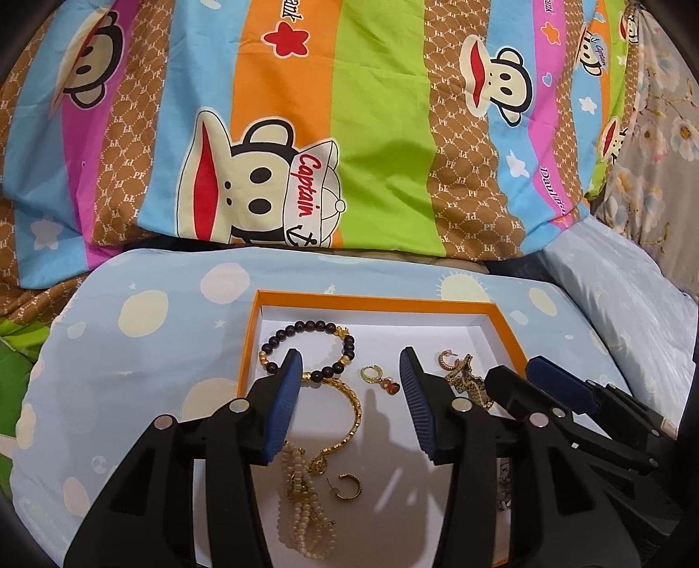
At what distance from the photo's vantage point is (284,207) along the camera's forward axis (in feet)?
0.979

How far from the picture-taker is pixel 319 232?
1.026ft

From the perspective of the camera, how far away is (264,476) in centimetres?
11.6

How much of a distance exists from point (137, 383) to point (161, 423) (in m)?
0.117

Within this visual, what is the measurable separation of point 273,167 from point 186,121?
13.4 cm

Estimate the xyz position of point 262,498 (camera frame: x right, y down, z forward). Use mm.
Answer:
(-47, 116, 106)

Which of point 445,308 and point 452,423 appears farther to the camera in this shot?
point 445,308

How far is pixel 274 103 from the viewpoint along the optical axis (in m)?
0.265

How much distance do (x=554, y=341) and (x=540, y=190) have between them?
1.119ft

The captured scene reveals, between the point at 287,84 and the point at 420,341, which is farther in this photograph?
the point at 287,84

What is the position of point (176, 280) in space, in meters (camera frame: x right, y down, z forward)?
(-0.160, -0.003, 0.212)

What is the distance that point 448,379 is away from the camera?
18.2cm

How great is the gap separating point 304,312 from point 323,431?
89mm

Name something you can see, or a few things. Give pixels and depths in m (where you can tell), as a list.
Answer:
- orange-rimmed white box (376, 301): 0.206 m
- dark bead bracelet (306, 348)
- pearl strand (302, 503)
- gold hoop earring (350, 485)
- blue spotted cushion (144, 350): 0.155 m
- drop earring (379, 378): 0.179 m

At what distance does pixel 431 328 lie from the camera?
8.81 inches

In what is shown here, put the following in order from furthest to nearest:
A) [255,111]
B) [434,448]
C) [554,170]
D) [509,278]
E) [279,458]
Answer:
[554,170] > [509,278] > [255,111] > [279,458] > [434,448]

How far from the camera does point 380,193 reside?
0.349 metres

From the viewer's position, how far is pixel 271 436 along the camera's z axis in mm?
70
